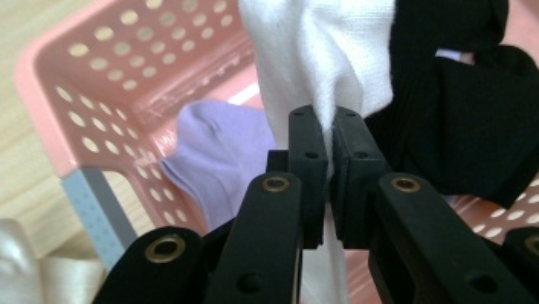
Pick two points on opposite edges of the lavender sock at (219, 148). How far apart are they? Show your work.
Physical size ≈ 6.8 cm
Opposite edges: (197, 204), (236, 106)
Size in pixels = √((236 - 197)² + (204 - 106)²) = 105 px
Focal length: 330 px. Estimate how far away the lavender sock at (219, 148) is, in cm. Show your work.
Depth = focal length × physical size / size in pixels = 330 × 6.8 / 105 = 21.4 cm
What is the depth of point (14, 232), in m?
0.22
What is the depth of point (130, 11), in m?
0.17
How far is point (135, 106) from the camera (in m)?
0.23
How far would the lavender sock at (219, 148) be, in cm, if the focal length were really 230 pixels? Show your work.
Depth = focal length × physical size / size in pixels = 230 × 6.8 / 105 = 14.9 cm
